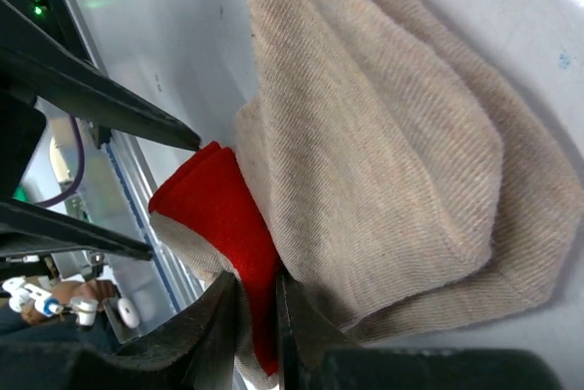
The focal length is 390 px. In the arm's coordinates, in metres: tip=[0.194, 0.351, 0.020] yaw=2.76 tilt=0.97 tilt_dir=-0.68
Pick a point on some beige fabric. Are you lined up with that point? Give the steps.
Beige fabric: at (370, 152)
Spot straight below the gripper: (270, 270)
Gap right in the image ≈ 0.043 m
Gap up in the image ≈ 0.067 m
Image right, in the arm's axes = (cos(yaw), sin(yaw)) = (cos(2.76), sin(2.76)) = (-0.928, 0.372)
Image up, in the arm's axes = (-sin(yaw), cos(yaw)) = (-0.372, -0.928)
Move = gap right × image right + gap up × image up = 0.043 × (-0.928, 0.372) + 0.067 × (-0.372, -0.928) = (-0.065, -0.046) m
New position = tip + move = (0.194, 0.351) + (-0.065, -0.046) = (0.129, 0.305) m
Length of the move = √((-0.065)² + (-0.046)²) = 0.080 m
Lined up (within 0.02 m)? 0.080 ≥ 0.02, so no
